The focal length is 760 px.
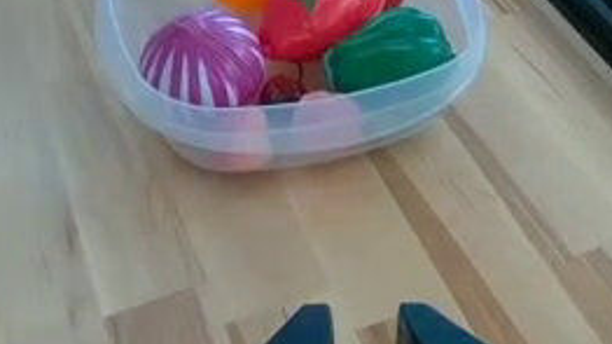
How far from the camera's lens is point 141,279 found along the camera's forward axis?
31.3 centimetres

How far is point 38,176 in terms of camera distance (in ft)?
1.14

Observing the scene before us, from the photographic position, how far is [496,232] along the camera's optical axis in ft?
1.07

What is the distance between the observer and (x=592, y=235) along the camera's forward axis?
1.066 feet

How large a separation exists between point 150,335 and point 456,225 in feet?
0.45

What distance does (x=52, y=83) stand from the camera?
0.39 meters

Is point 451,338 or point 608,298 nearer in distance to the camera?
point 451,338

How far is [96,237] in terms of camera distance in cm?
32.6

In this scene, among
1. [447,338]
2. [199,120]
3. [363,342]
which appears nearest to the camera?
[447,338]

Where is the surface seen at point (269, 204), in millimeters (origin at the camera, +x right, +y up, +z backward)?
(-16, -15, -337)

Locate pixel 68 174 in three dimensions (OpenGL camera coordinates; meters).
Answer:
(-0.108, -0.001, -0.348)

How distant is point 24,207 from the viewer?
33.6 cm

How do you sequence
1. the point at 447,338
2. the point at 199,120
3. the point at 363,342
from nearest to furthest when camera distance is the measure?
the point at 447,338, the point at 363,342, the point at 199,120

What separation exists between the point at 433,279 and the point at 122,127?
163mm

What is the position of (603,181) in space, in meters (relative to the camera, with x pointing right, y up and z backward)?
(0.134, -0.005, -0.343)

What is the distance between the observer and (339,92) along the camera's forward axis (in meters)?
0.36

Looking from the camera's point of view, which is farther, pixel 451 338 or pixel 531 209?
pixel 531 209

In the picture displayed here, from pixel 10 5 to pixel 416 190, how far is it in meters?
0.25

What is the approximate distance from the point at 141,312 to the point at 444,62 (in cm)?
17.0

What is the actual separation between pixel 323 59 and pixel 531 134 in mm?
104

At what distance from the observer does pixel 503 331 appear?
0.976 ft

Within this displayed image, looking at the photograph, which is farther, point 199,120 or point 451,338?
point 199,120

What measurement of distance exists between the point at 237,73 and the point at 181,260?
0.09 m
